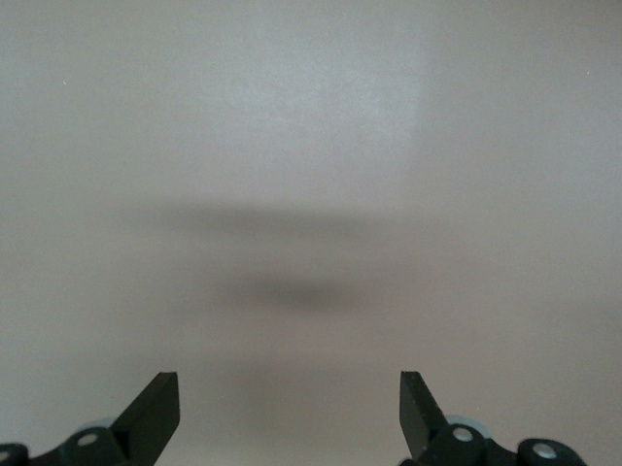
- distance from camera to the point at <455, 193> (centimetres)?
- 44 cm
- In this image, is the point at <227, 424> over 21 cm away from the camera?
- yes
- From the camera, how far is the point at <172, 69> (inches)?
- 16 in
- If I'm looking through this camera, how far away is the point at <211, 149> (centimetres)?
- 42 cm
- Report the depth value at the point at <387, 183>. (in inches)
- 17 in
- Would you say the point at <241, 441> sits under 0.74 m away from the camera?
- yes
